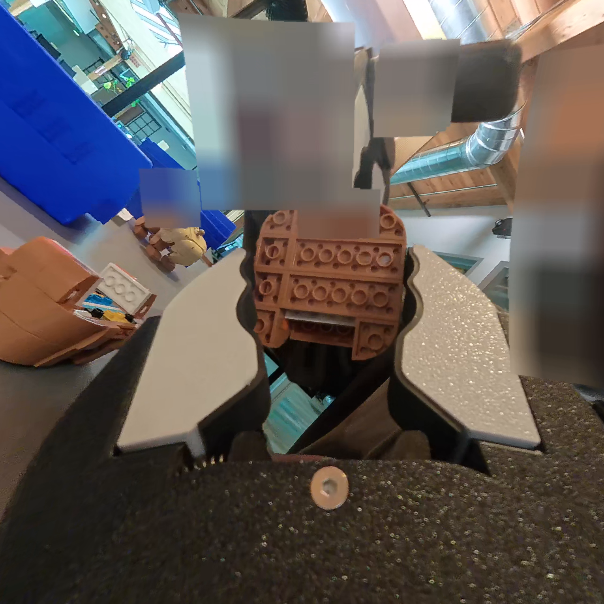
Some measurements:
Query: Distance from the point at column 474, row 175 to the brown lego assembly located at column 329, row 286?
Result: 388.4 cm
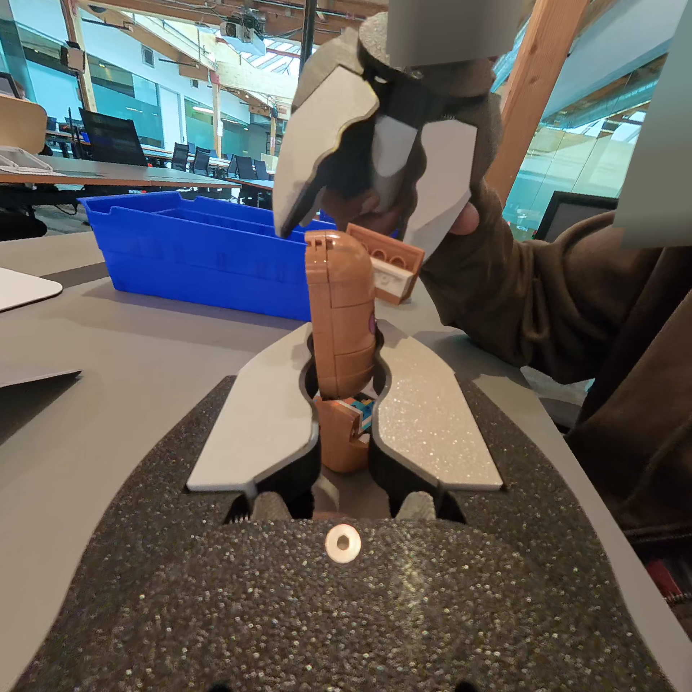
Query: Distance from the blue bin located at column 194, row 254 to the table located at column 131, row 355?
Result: 13.5 cm
